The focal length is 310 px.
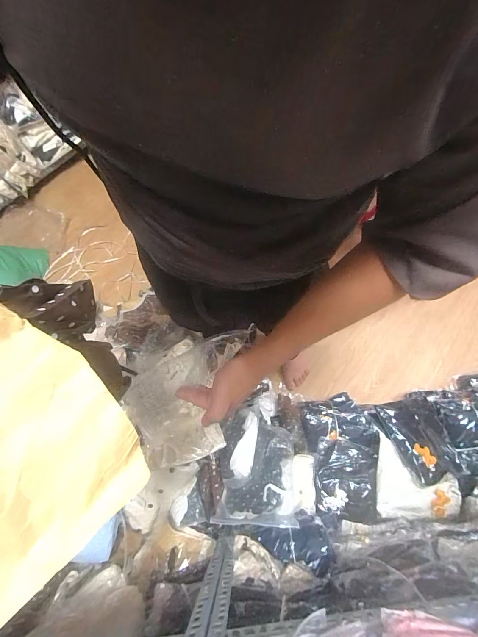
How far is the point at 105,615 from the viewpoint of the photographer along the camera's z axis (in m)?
0.702

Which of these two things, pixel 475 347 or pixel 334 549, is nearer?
pixel 334 549

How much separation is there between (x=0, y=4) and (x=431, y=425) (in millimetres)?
1427

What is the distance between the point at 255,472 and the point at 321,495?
281 mm

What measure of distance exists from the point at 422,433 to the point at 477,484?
271 millimetres

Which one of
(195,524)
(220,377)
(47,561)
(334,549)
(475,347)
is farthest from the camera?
(475,347)

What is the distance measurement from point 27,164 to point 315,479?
1877 millimetres

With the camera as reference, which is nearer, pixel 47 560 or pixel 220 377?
pixel 47 560

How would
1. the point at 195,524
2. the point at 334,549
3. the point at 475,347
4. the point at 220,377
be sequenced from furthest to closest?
the point at 475,347, the point at 195,524, the point at 334,549, the point at 220,377

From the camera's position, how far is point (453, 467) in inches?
42.41

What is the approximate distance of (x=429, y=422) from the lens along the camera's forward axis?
3.806 feet

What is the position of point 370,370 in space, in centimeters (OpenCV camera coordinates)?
(57.8, 23.0, 134.2)

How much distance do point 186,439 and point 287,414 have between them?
38.1 centimetres

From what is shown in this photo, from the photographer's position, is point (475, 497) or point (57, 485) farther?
point (475, 497)

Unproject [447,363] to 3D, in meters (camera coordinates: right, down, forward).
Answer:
(0.965, 0.209, 1.413)

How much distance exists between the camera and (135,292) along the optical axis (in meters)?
1.398

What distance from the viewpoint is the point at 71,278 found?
1.439 m

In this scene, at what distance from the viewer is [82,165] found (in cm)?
163.3

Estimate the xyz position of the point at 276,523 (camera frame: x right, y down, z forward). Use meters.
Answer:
(0.099, 0.538, 0.801)

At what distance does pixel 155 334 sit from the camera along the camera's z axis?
107.2 centimetres

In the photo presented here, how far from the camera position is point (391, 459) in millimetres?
1037

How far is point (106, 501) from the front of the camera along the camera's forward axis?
299 mm

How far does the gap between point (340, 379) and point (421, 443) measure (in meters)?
0.365
